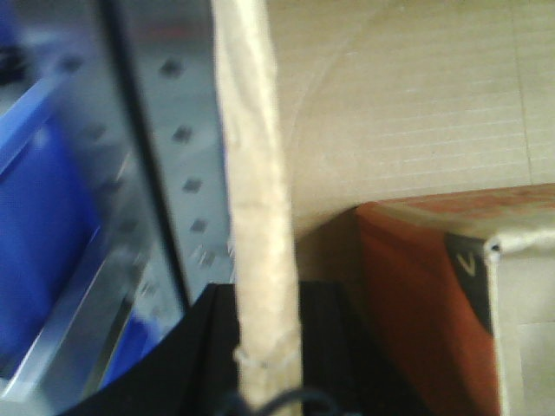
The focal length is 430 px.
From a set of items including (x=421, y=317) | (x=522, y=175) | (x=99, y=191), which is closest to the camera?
(x=421, y=317)

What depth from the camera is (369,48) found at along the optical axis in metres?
0.235

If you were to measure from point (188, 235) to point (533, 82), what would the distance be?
0.225m

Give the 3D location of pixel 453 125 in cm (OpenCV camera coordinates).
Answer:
(10.3, -3.6, 23.9)

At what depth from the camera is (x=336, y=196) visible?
0.794 feet

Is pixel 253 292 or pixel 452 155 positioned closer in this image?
pixel 253 292

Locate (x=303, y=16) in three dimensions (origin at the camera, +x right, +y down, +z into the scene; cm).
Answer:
(2.0, -9.3, 23.1)

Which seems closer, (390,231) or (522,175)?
(390,231)

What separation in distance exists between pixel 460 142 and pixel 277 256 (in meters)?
0.203

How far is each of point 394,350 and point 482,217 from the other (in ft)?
0.318

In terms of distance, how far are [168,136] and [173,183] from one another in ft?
0.106

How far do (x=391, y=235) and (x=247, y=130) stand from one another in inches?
3.95

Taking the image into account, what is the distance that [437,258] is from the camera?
4.56 inches

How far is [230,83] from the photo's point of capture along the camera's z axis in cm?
6.9

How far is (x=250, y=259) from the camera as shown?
72mm

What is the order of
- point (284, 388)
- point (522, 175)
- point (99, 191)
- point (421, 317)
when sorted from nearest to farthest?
point (284, 388) < point (421, 317) < point (522, 175) < point (99, 191)

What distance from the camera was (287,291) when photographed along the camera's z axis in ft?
0.237

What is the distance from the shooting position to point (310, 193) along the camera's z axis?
24.2 cm

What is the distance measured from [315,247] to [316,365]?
0.567 ft

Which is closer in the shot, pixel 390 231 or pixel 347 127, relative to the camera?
pixel 390 231

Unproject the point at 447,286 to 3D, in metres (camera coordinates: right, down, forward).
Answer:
(0.047, 0.025, 0.113)

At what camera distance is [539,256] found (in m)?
0.094

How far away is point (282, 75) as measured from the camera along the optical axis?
0.236m
